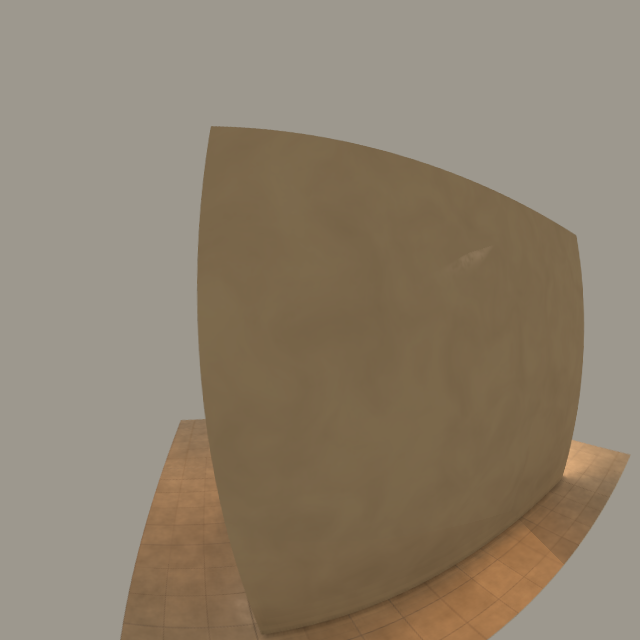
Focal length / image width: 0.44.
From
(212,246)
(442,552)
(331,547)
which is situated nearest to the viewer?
(212,246)

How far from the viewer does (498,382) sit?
141.7cm

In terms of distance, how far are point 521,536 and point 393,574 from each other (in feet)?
4.338

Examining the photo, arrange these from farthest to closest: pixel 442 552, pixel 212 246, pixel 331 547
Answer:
pixel 442 552, pixel 331 547, pixel 212 246

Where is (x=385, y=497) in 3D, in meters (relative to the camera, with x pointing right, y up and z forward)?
(0.316, -0.857, 1.153)

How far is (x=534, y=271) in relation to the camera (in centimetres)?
158.4

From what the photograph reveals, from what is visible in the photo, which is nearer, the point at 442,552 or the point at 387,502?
the point at 387,502

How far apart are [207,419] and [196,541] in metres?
1.924

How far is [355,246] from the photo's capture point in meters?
1.096

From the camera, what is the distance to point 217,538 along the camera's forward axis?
1.852 metres

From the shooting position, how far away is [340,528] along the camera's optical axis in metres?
1.075

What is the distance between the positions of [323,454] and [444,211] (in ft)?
4.188

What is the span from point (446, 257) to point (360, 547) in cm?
154.0

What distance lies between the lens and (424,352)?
3.972ft

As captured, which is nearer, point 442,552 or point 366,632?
point 366,632

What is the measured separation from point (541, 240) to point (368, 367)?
70.81 inches

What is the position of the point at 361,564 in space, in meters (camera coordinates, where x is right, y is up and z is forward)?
(0.226, -1.329, 1.119)

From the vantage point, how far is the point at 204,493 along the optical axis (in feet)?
8.381

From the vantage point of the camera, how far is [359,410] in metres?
1.100

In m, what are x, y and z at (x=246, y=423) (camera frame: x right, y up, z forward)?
(-0.265, -0.373, 0.950)

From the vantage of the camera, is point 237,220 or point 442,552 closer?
point 237,220

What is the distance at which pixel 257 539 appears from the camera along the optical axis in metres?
0.945

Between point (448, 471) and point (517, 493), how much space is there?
1.142 meters
